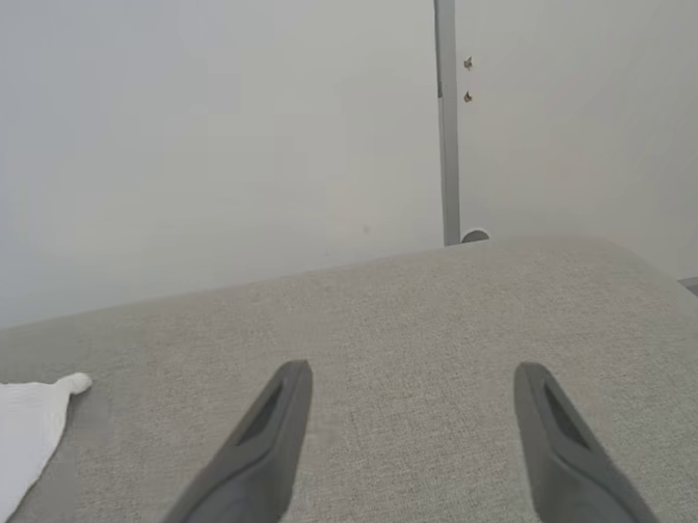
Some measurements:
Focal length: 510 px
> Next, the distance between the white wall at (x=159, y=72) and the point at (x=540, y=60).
About 43.3 cm
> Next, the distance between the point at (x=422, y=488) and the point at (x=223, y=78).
About 43.8 cm
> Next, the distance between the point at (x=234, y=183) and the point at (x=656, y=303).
About 42.9 cm
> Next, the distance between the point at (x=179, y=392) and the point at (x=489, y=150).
About 50.5 cm
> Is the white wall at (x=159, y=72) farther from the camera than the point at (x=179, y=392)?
Yes
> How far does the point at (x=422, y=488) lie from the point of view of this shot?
About 24.2 cm
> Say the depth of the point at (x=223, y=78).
About 53.1 cm
